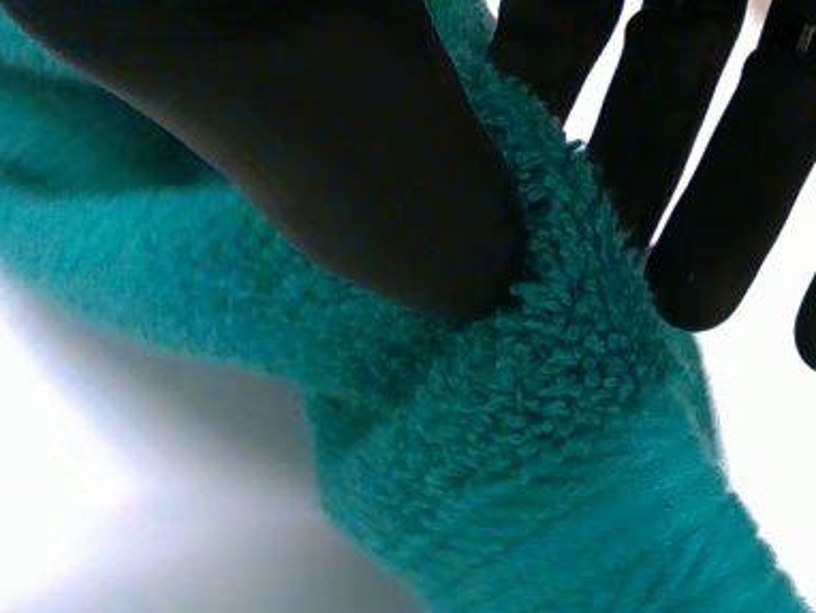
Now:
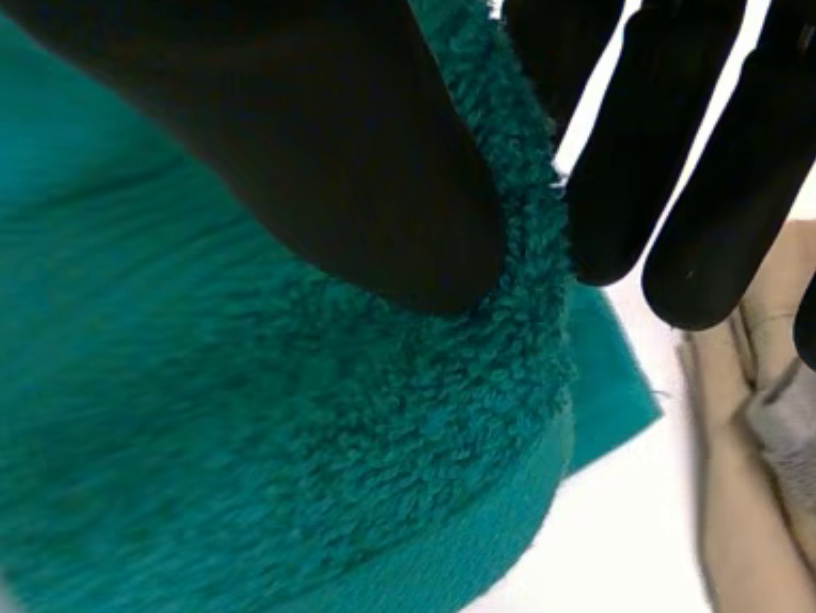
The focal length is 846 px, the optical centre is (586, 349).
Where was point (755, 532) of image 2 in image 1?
out of view
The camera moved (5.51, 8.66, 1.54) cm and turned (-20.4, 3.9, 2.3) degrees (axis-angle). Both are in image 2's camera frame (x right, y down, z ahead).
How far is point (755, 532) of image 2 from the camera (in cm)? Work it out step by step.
Match in image 1: out of view, so can't triangulate
Estimated depth ≈ 31.5 cm
